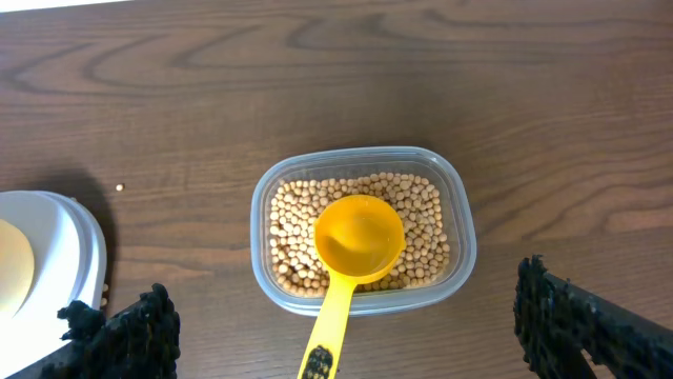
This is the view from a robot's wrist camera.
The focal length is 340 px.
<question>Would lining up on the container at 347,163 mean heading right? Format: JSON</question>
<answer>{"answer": true}</answer>
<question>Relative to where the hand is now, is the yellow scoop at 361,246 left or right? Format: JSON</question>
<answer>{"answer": "right"}</answer>
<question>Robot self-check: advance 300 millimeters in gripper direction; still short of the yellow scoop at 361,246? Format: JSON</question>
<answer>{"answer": false}</answer>
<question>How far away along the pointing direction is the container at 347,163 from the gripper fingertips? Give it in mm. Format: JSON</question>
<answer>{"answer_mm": 183}</answer>
